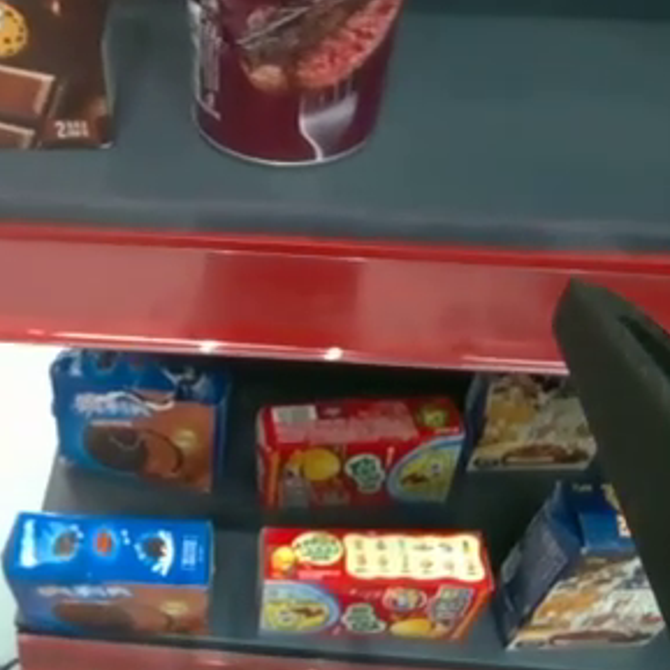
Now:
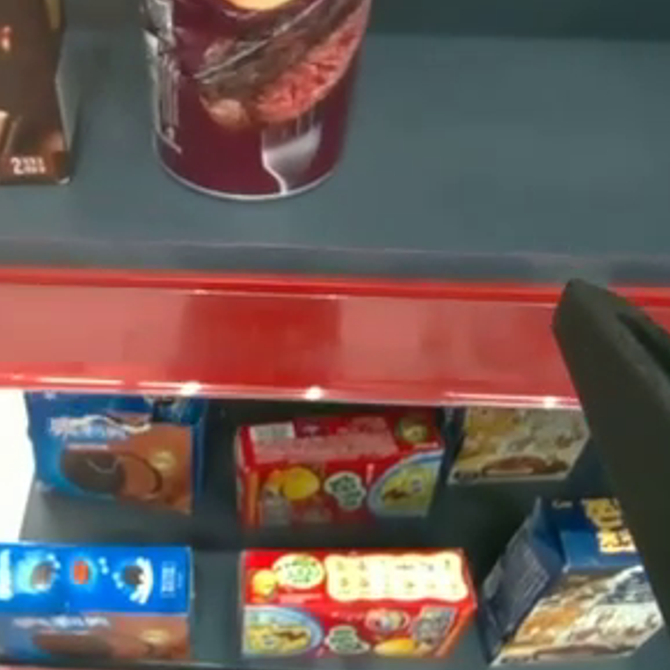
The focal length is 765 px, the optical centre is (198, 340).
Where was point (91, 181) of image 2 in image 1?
[132, 146]
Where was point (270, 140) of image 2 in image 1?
[307, 106]
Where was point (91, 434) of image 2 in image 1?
[115, 411]
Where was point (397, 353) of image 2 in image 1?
[425, 316]
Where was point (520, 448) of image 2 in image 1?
[541, 436]
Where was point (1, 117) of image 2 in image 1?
[48, 80]
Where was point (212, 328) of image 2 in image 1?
[241, 287]
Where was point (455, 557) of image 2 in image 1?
[473, 539]
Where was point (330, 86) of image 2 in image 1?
[367, 55]
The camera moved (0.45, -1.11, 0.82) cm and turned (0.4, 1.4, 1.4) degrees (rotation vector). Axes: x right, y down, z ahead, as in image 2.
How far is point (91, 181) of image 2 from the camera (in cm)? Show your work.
Match in image 1: (132, 146)
Lens distortion: small
With the camera's turn undone = (132, 146) rotated by (-0.4, -1.4, -1.4) degrees = (109, 153)
Parallax in y = 153 − 181 = -28 px
Pixels from centre = 153 − 340 = -187 px
Depth = (focal length × move down − pixels from centre × move ahead) / parallax = (765 × (-1.11) − (-187) × 0.82) / (-28) = (-849.15 − (-153.34)) / (-28) = -695.81 / (-28) = 24.9 cm
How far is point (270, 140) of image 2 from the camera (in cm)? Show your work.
Match in image 1: (307, 106)
Lens distortion: small
With the camera's turn undone = (307, 106) rotated by (-0.4, -1.4, -1.4) degrees = (282, 110)
Parallax in y = 110 − 140 = -30 px
Pixels from centre = 110 − 340 = -230 px
Depth = (focal length × move down − pixels from centre × move ahead) / parallax = (765 × (-1.11) − (-230) × 0.82) / (-30) = (-849.15 − (-188.6)) / (-30) = -660.55 / (-30) = 22.0 cm
